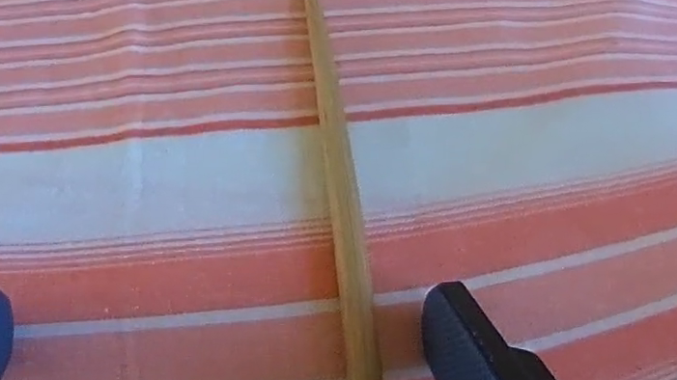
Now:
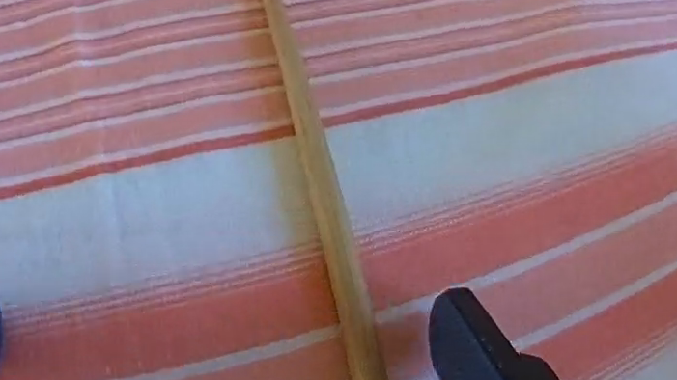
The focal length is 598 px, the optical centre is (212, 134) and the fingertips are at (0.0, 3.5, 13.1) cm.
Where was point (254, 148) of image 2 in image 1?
[279, 131]
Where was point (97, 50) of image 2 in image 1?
[148, 39]
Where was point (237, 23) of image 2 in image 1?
[278, 28]
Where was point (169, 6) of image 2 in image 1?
[218, 9]
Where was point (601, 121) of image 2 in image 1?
[630, 142]
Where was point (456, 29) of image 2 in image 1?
[489, 49]
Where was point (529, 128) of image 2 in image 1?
[553, 142]
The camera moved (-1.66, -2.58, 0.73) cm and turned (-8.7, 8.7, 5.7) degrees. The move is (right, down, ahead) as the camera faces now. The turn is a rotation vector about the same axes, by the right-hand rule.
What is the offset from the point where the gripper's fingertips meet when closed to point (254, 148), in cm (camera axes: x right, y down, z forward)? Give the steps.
In image 1: (279, 131)
Lens distortion: small
Without the rotation = (279, 131) rotated by (8.7, -8.7, -5.7) degrees = (183, 37)
Disparity in y = 37 - 148 = -111 px
Pixels from centre = 37 - 134 = -97 px
Depth = (focal length * move down - pixels from centre * move ahead) / disparity = (598 * (-2.58) - (-97) * 0.73) / (-111) = (-1542.84 - (-70.81)) / (-111) = -1472.03 / (-111) = 13.3 cm
Right of the camera = (x - centre x) * depth / focal length = (254 - 212) * 13.3 / 598 = 0.9 cm
Down from the camera = (y - centre y) * depth / focal length = (148 - 134) * 13.3 / 598 = 0.3 cm
From the fingertips = (right, down, depth) - fingertips = (0.9, 0.3, 13.3) - (0.0, 3.5, 13.1) = (0.9, -3.2, 0.2) cm
Between the fingers? no
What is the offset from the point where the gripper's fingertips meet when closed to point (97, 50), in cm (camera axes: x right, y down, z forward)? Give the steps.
In image 1: (148, 39)
Lens distortion: small
Without the rotation = (148, 39) rotated by (8.7, -8.7, -5.7) degrees = (35, -49)
Disparity in y = -49 - 50 = -99 px
Pixels from centre = -49 - 134 = -183 px
Depth = (focal length * move down - pixels from centre * move ahead) / disparity = (598 * (-2.58) - (-183) * 0.73) / (-99) = (-1542.84 - (-133.59)) / (-99) = -1409.25 / (-99) = 14.2 cm
Right of the camera = (x - centre x) * depth / focal length = (97 - 212) * 14.2 / 598 = -2.7 cm
Down from the camera = (y - centre y) * depth / focal length = (50 - 134) * 14.2 / 598 = -2.0 cm
From the fingertips = (right, down, depth) - fingertips = (-2.7, -2.0, 14.2) - (0.0, 3.5, 13.1) = (-2.7, -5.5, 1.1) cm
Between the fingers? no
